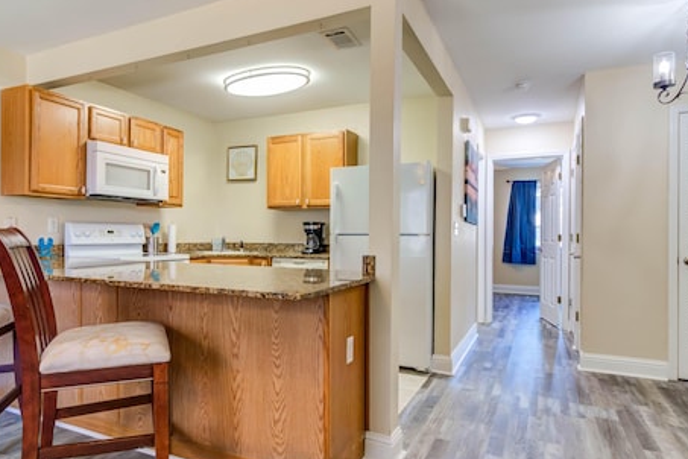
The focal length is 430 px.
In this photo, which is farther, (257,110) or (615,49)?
(257,110)

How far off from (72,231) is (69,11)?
1.75 metres

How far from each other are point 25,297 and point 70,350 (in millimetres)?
268

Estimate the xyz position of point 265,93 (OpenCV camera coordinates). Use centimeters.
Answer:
(-67, -113, 363)

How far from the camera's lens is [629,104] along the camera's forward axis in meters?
3.66

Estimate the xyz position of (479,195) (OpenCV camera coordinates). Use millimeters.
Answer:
(1568, -391, 5184)

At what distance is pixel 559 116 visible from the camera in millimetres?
5056

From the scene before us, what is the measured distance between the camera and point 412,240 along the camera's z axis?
362 cm

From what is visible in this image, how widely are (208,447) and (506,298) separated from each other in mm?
6912

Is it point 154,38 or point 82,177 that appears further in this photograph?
point 82,177

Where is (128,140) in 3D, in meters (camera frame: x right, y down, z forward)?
(-1.93, -0.79, 3.79)

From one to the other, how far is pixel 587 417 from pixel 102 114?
13.7ft

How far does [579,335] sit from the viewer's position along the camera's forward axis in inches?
155

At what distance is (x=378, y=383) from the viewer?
2123 millimetres

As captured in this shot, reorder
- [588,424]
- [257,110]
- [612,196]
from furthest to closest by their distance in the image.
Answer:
1. [257,110]
2. [612,196]
3. [588,424]

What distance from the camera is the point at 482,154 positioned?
18.1 feet

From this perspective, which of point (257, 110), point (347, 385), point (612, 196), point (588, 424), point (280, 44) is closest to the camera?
point (347, 385)

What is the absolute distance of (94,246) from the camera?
12.2ft

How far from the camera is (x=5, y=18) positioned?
269 cm

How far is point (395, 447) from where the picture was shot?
210cm

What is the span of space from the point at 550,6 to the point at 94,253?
388 centimetres

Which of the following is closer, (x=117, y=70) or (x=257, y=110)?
(x=117, y=70)

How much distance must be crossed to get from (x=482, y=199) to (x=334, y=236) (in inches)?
101
